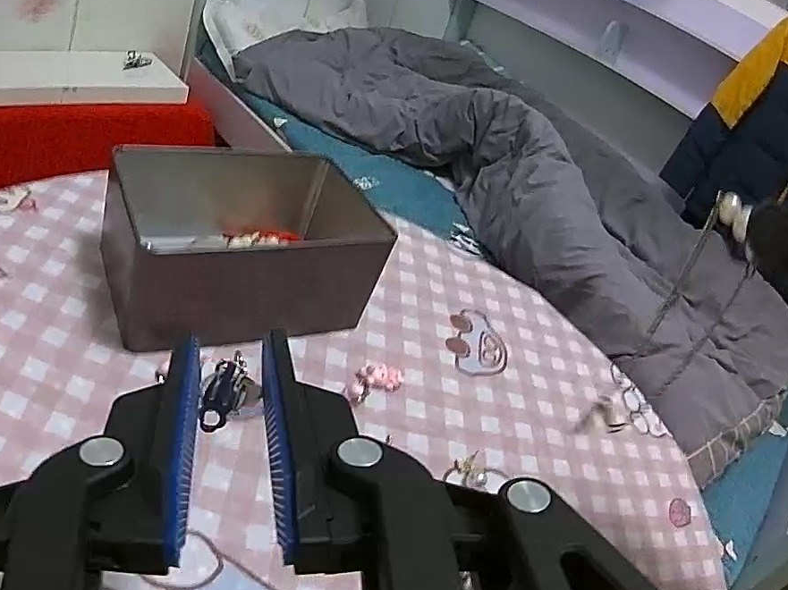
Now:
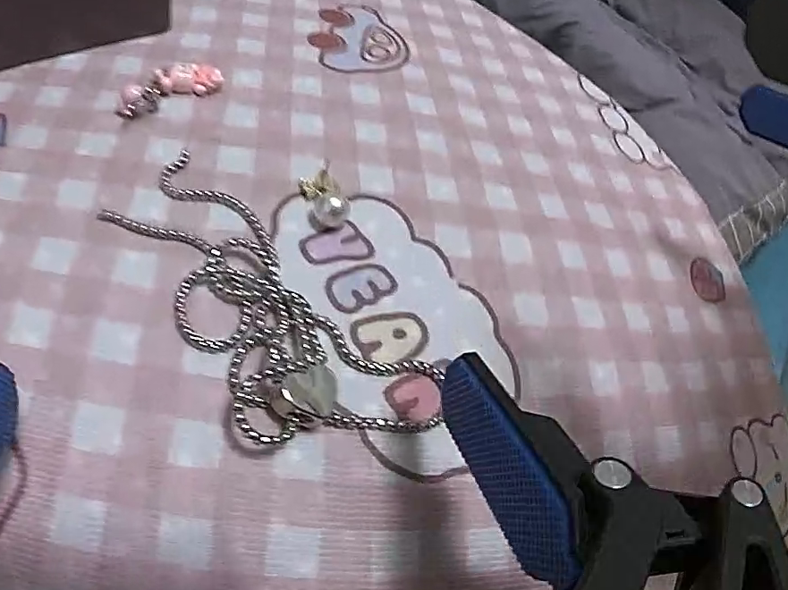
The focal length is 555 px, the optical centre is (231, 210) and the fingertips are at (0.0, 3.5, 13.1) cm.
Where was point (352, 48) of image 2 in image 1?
[474, 353]
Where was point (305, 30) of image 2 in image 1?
[443, 336]
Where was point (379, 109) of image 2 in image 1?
[493, 406]
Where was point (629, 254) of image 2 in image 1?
[633, 500]
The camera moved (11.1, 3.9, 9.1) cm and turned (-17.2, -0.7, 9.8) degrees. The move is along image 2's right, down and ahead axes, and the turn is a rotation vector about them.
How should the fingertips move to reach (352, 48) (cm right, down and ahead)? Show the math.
Match in image 1: (474, 353)
Lens distortion: too large to triangulate
Estimated depth ≈ 24.3 cm
Right of the camera ≈ 5.6 cm
Down from the camera ≈ -7.4 cm
From the fingertips = (right, down, depth) − fingertips = (5.6, -7.4, 24.3) − (0.0, 3.5, 13.1) = (5.6, -10.9, 11.2) cm
If I closed now, would that point be between the fingertips? no
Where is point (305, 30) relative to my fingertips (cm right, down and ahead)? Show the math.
Match in image 1: (443, 336)
Lens distortion: too large to triangulate
Estimated depth ≈ 24.8 cm
Right of the camera ≈ 3.5 cm
Down from the camera ≈ -8.4 cm
From the fingertips = (right, down, depth) − fingertips = (3.5, -8.4, 24.8) − (0.0, 3.5, 13.1) = (3.5, -11.9, 11.7) cm
If I closed now, would that point be between the fingertips? no
